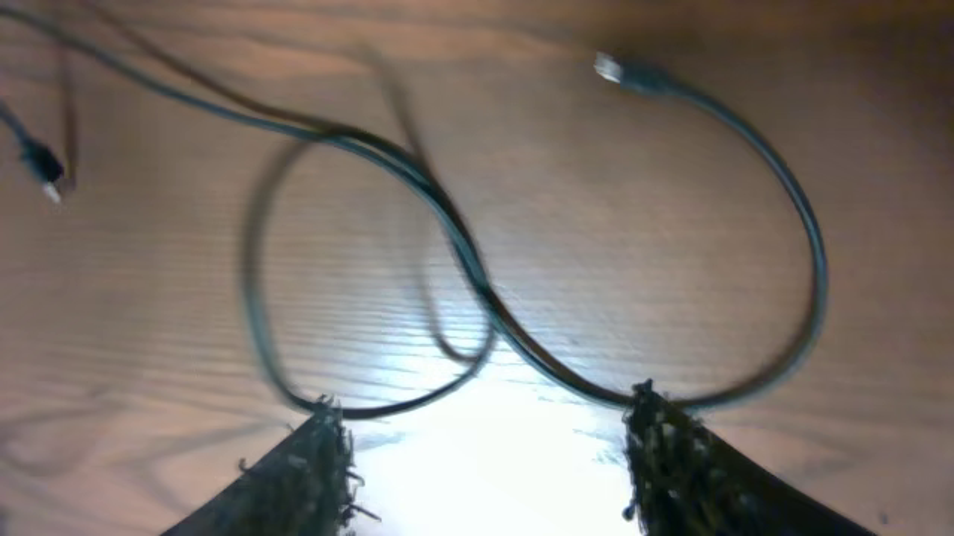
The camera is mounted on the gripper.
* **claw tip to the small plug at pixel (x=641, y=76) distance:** 17.4 centimetres
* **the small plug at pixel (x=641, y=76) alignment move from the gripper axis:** 7.1 centimetres right, 5.9 centimetres up
